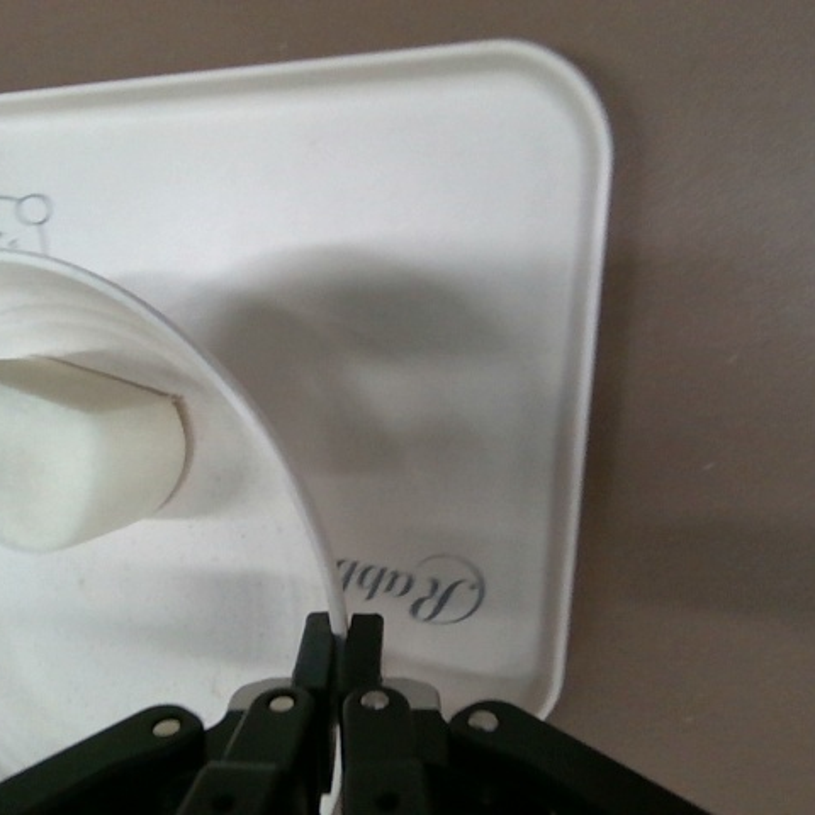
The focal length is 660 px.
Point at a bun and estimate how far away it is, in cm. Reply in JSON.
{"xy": [53, 450], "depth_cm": 15.9}
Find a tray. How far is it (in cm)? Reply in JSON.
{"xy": [401, 272], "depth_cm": 21.5}
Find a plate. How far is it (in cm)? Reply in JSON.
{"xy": [61, 646], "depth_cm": 21.0}
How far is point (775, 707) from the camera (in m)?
0.197
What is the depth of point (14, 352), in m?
0.182
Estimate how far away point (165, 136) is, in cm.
24.2
